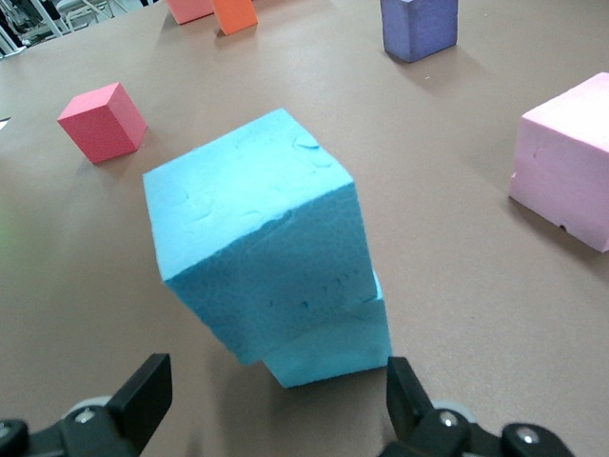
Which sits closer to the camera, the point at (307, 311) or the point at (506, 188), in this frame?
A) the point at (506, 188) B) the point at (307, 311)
B) the point at (307, 311)
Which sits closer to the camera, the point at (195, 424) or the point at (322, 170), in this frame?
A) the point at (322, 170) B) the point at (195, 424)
A) the point at (322, 170)
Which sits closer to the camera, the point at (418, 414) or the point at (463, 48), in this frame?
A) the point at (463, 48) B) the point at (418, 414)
B) the point at (418, 414)
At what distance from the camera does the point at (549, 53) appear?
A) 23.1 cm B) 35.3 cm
B) 35.3 cm
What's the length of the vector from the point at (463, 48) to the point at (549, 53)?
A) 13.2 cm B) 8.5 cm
B) 8.5 cm
